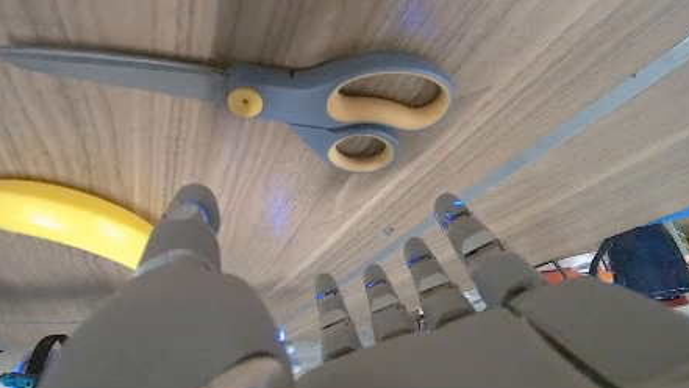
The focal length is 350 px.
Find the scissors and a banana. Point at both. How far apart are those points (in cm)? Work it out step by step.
Scissors: pixel (297, 97), depth ≈ 16.5 cm
Banana: pixel (36, 208), depth ≈ 21.5 cm
Gap in the image plane ≈ 17.2 cm
Depth gap = 21.5 - 16.5 = 5.0 cm
Straight-line distance = sqrt(gap in the image plane^2 + depth gap^2) = sqrt(17.2^2 + 5.0^2) = 17.9 cm
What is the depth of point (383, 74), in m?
0.17
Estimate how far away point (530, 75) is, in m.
0.18
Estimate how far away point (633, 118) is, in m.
0.22
